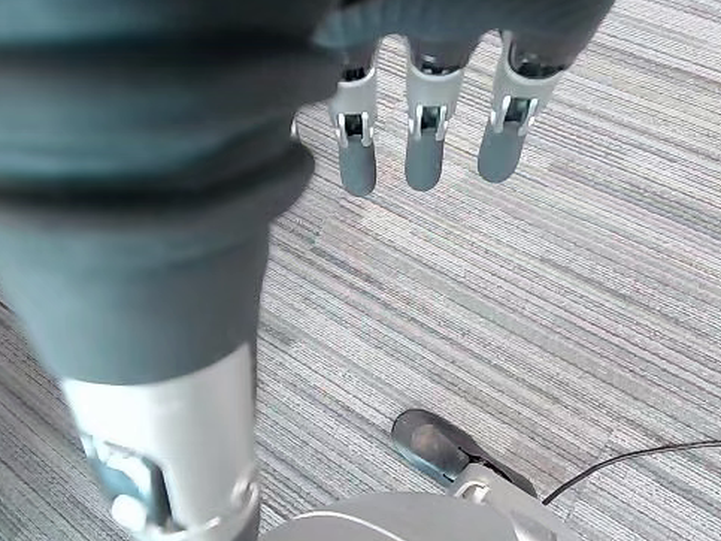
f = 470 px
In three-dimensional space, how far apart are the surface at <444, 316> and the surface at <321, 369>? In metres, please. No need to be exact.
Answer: around 0.17 m
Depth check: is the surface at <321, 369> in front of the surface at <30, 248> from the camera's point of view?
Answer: nope
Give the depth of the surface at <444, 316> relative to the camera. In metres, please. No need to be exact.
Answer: around 0.61 m
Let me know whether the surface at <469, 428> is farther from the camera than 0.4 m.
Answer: yep
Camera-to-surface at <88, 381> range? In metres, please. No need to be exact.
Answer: around 0.06 m
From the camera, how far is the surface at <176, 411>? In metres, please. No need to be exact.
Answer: around 0.06 m
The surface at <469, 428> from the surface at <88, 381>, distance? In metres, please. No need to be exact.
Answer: around 0.57 m
